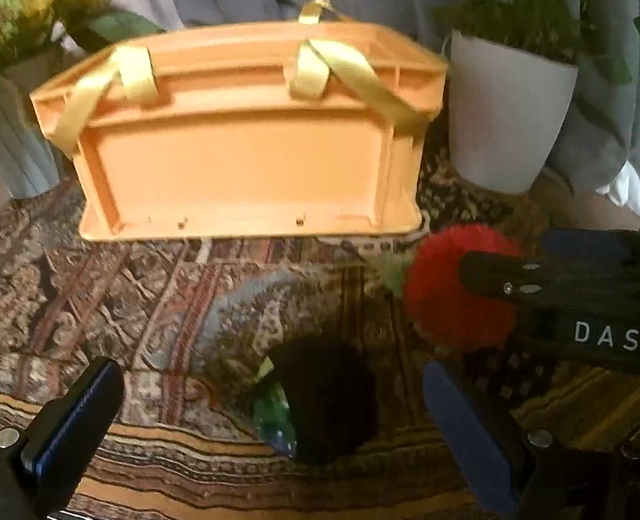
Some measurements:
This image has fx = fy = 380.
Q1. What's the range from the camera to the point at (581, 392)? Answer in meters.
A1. About 0.199 m

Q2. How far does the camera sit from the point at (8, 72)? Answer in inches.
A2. About 9.2 in

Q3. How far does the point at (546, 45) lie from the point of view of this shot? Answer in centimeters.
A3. About 27.5 cm

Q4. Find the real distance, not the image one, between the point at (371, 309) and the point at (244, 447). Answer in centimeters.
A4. About 12.1 cm

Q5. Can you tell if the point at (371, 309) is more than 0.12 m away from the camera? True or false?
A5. True

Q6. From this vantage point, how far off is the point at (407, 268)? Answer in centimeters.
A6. About 23.1 cm

